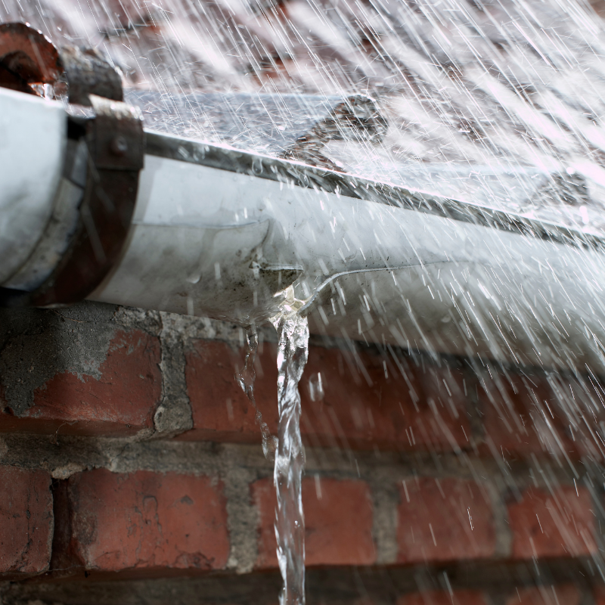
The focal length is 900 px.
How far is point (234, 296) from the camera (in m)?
0.476
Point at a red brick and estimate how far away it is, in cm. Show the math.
Position in the image: (339, 406)
Opposite edges: (189, 388), (466, 415)
Size in pixels = sqrt((466 - 189)^2 + (415 - 388)^2) = 278 px
Physical size ≈ 20.8 cm
Depth = focal length * physical size / size in pixels = 900 * 20.8 / 278 = 67.3 cm
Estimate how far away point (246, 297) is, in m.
0.479
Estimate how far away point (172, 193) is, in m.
0.435
